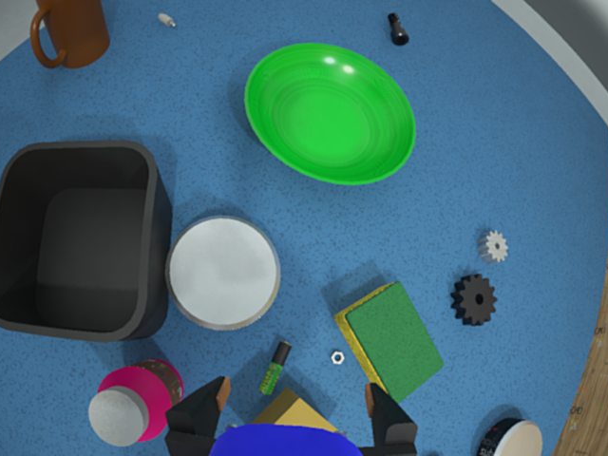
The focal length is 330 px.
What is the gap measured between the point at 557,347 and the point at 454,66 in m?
0.433

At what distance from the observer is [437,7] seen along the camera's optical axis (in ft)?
1.578

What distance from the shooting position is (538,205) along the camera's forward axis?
380 mm

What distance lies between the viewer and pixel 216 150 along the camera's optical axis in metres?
0.292

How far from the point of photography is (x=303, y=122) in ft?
1.044

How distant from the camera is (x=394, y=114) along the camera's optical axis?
32.7cm

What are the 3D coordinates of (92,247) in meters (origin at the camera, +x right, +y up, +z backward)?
(-0.178, -0.016, -0.237)

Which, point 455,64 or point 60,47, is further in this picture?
point 455,64

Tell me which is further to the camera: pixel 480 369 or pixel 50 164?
pixel 480 369

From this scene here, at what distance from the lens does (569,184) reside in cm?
42.2

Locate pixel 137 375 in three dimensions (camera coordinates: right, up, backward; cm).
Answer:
(-9.5, -8.3, -15.6)

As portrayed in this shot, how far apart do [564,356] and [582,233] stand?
0.691ft

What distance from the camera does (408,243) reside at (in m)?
0.309

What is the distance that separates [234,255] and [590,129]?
2.601 feet

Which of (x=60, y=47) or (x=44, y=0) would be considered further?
(x=60, y=47)

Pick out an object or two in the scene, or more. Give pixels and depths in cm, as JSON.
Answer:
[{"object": "gear", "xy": [467, 303], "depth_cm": 28.8}, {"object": "nut", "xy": [332, 357], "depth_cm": 25.5}, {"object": "bottle", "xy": [135, 402], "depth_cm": 13.1}, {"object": "sponge", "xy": [390, 340], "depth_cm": 24.2}, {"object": "battery", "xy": [275, 368], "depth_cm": 23.8}, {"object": "can", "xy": [222, 273], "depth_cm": 22.7}]

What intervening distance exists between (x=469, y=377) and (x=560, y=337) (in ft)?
0.577

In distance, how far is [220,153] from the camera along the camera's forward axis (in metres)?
0.292
